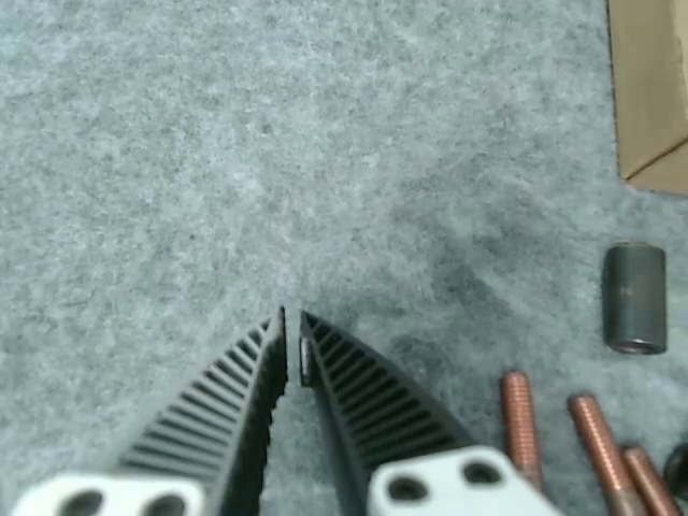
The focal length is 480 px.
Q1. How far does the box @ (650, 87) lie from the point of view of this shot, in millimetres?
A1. 163 millimetres.

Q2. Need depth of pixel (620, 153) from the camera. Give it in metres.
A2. 0.176 metres.

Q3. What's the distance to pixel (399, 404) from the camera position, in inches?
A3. 3.8 inches.

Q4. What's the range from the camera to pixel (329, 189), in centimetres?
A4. 17.1 centimetres.

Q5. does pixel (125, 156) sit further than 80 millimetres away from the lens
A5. Yes.

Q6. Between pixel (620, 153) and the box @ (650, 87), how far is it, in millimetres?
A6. 23 millimetres.

